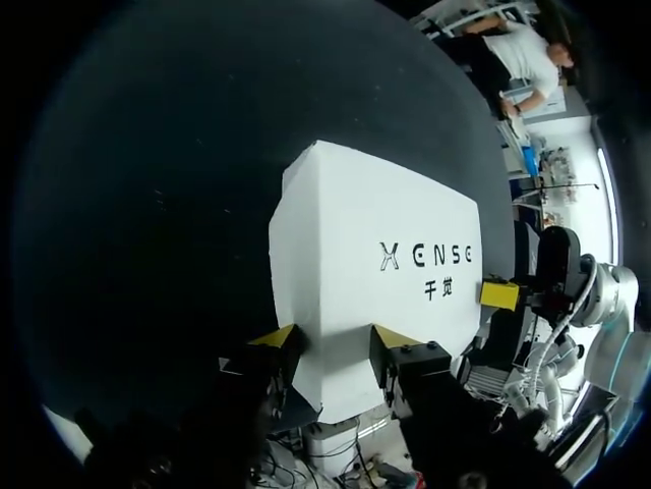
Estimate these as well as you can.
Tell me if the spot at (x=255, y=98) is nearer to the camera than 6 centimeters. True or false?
false
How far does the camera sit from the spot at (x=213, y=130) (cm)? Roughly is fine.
10 centimeters
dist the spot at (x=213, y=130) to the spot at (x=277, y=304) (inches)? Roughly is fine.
5 inches
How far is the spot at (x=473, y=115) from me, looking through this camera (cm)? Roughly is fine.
34 centimeters
